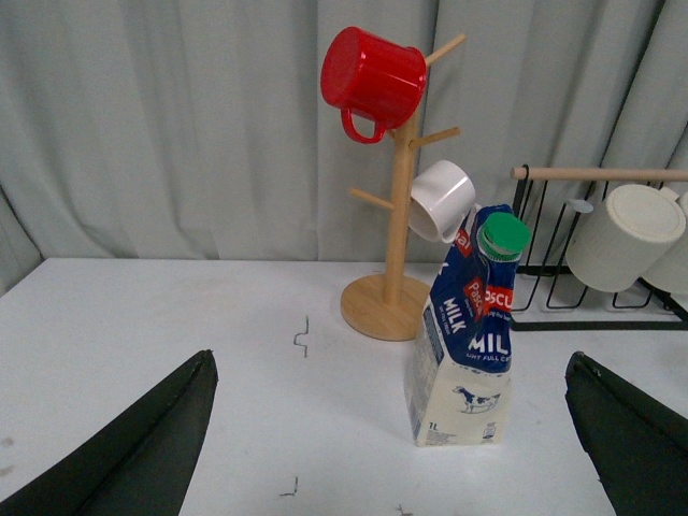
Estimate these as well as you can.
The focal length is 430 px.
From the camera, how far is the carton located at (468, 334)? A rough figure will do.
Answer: Approx. 29 centimetres.
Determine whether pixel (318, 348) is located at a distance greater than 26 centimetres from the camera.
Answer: Yes.
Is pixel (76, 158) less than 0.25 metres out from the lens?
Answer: No.
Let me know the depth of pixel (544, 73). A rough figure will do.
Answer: Approx. 48 centimetres.
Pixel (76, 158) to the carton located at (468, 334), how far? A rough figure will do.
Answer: Approx. 51 centimetres.
